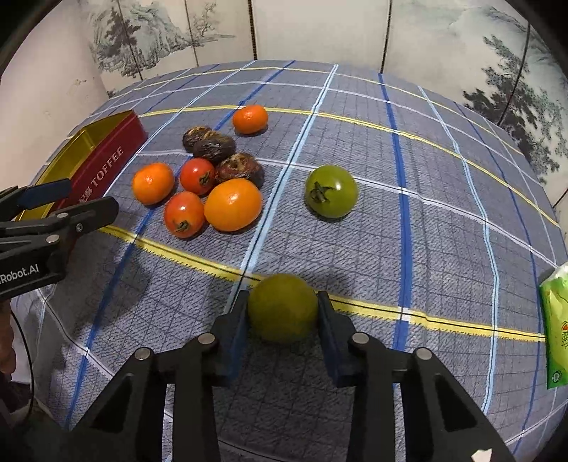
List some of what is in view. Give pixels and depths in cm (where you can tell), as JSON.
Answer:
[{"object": "green tomato", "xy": [282, 307], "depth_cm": 9.4}, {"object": "green packet", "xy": [556, 327]}, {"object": "open tin", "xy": [103, 156], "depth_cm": 17.4}, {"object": "checked blue-grey cloth", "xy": [408, 231], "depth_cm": 14.8}]

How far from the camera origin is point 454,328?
0.354 ft

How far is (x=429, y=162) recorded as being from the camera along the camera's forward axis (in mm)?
192

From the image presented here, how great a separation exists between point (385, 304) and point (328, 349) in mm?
63

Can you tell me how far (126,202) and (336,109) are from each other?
27.4 centimetres

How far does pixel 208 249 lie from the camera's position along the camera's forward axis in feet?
0.485

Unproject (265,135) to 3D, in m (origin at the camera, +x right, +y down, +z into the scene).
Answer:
(-0.018, -0.113, 0.214)

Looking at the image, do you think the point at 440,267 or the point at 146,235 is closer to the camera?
the point at 440,267

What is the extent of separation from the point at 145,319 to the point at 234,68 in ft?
1.759

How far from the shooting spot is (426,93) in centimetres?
32.6

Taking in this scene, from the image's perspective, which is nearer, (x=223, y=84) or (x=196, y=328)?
(x=196, y=328)

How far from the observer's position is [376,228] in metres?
0.151

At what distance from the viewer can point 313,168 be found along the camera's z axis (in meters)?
0.184

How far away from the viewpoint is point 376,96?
278 mm

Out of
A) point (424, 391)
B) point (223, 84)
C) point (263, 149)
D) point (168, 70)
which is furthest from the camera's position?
point (168, 70)

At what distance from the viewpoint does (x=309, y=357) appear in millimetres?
111

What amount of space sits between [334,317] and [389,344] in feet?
0.175

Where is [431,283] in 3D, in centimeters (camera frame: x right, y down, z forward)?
(10.6, 3.0, 12.6)
